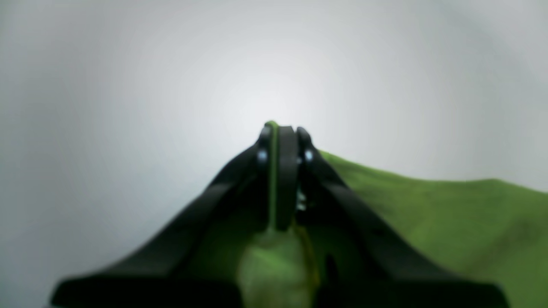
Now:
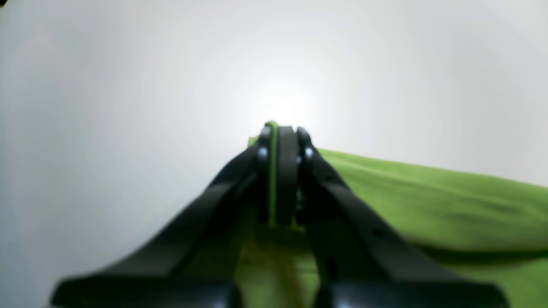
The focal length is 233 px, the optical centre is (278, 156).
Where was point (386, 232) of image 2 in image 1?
on the gripper
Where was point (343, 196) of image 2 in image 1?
on the gripper
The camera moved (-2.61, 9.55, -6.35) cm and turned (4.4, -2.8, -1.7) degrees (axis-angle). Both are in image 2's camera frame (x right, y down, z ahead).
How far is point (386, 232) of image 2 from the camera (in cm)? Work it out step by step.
In image 1: it moves with the camera, so can't triangulate
Estimated depth ≈ 6.2 cm
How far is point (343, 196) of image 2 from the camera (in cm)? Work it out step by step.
In image 1: it moves with the camera, so can't triangulate
Estimated depth ≈ 7.7 cm
